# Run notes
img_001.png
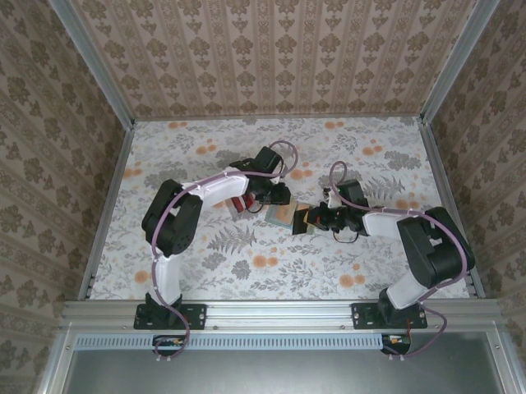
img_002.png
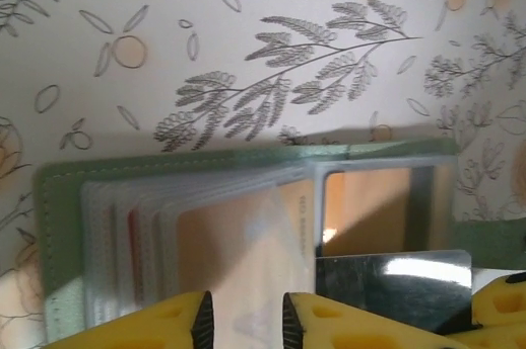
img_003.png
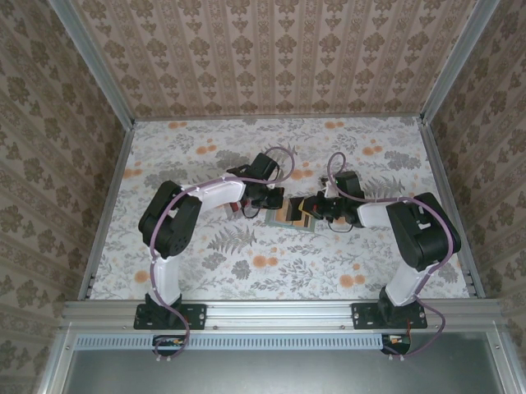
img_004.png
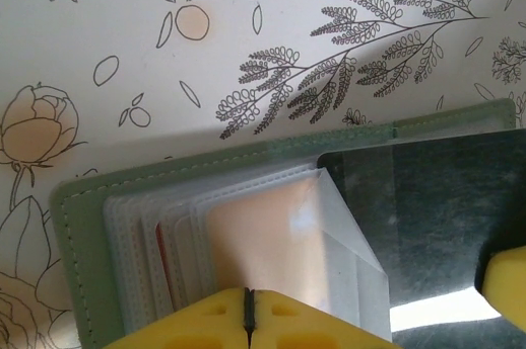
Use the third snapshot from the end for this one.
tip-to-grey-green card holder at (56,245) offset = 54 millimetres left, 3 millimetres up, 20 millimetres forward
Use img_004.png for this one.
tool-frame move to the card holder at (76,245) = 43 millimetres left, 10 millimetres up, 10 millimetres forward
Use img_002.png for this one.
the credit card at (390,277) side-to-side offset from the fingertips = 49 millimetres right
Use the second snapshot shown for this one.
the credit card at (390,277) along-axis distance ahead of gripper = 35 millimetres
